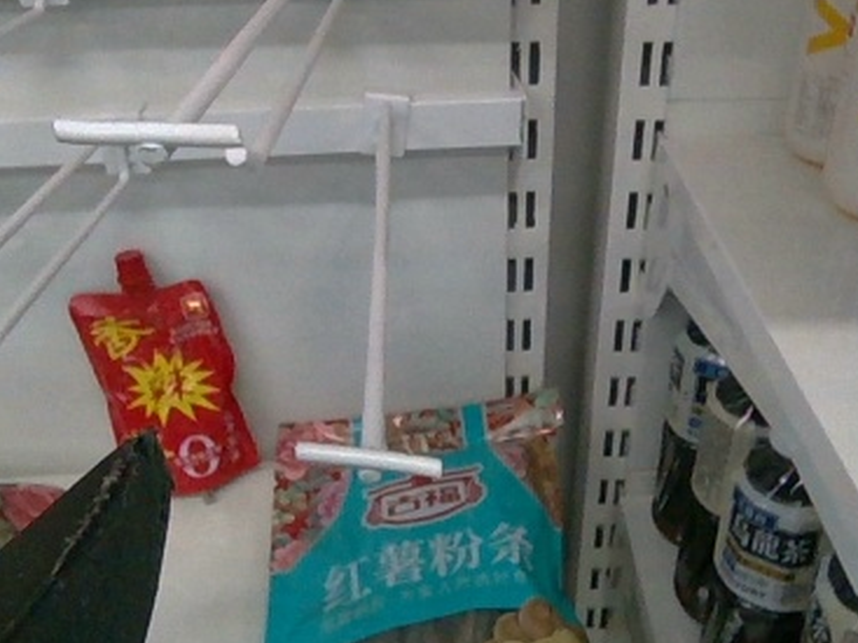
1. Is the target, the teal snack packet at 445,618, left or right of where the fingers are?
Left.
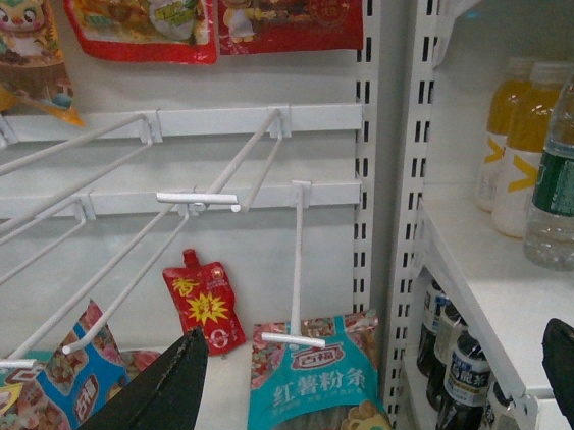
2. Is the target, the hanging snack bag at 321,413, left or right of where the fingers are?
Left.
